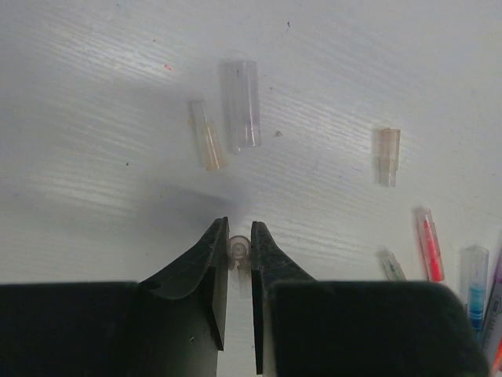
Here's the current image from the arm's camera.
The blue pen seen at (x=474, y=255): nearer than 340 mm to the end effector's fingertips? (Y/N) Y
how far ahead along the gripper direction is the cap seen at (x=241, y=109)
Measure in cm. 4.6 cm
